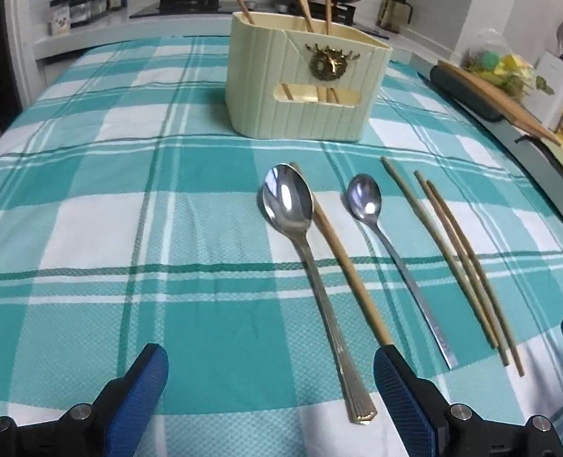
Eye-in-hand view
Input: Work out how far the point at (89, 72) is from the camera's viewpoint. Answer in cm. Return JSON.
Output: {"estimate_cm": 44.6}
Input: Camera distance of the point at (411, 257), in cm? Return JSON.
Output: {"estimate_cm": 24.1}
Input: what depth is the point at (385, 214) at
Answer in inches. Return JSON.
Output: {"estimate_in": 10.7}
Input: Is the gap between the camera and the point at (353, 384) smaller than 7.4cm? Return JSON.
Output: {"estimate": false}
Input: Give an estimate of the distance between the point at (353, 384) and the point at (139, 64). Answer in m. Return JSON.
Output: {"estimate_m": 0.595}
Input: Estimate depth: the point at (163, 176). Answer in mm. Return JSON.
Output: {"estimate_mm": 258}
